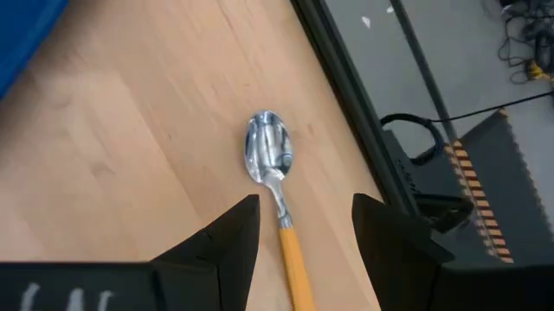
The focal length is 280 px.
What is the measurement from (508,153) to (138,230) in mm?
1997

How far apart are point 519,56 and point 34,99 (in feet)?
7.634

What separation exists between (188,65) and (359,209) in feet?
0.579

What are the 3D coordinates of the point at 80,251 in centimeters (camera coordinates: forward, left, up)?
(18.5, 13.2, -6.4)

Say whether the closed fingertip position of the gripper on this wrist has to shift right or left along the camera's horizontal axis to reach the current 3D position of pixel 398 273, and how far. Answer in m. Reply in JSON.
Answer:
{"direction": "right", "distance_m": 0.021}

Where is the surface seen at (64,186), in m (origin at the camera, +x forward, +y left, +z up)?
(0.184, 0.141, -0.020)

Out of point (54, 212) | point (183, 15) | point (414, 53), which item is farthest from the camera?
point (414, 53)

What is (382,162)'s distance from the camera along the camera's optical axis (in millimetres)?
259

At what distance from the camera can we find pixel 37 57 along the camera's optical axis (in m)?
0.182

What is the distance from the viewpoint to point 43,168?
0.180 metres

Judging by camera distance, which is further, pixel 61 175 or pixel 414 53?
pixel 414 53

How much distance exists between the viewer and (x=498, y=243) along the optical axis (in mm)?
1526

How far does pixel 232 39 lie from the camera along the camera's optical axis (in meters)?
0.227

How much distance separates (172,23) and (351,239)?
236mm

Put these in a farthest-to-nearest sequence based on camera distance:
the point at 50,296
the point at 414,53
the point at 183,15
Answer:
1. the point at 414,53
2. the point at 183,15
3. the point at 50,296

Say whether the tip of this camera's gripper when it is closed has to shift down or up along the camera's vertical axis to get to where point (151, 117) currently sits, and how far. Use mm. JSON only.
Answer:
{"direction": "up", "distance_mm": 47}

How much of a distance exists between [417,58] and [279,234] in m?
1.498

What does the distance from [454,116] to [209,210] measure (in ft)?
5.372

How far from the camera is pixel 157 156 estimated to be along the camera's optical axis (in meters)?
0.204

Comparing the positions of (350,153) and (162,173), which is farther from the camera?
(350,153)

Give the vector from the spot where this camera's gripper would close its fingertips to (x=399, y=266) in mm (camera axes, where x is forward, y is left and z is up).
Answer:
(-37, -21, -10)

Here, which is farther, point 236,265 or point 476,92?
point 476,92

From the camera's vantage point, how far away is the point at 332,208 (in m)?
0.253

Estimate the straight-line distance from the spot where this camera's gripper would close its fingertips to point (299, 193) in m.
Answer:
0.134

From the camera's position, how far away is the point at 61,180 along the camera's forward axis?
0.183 metres

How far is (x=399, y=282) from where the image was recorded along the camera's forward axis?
2.84 inches

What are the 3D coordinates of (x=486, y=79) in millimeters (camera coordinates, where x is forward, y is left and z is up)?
(1598, -1202, 446)
